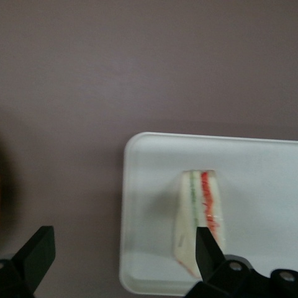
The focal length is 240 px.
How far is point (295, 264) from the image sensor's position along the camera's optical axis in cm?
39.3

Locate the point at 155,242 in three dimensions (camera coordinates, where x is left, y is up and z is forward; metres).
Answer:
(-0.010, -0.150, 0.385)

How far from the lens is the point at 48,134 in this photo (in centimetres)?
36.2

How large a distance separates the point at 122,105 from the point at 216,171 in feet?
0.57

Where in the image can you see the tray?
(280, 180)

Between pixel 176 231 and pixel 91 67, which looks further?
pixel 176 231

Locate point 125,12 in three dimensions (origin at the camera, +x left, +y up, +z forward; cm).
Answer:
(3.4, 19.3, 34.0)

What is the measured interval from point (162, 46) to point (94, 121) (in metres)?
0.15

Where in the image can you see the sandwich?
[199, 211]

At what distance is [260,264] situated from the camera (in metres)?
0.39

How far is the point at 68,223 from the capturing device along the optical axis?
38.1 cm

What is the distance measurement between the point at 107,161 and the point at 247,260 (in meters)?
0.28

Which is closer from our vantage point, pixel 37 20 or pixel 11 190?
pixel 37 20

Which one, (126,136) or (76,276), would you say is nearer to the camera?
(126,136)

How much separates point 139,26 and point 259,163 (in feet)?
0.89

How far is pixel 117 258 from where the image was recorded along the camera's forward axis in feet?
1.28

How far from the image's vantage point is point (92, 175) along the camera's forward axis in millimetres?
372

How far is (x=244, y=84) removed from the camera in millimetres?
355

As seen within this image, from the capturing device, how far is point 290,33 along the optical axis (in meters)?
0.35
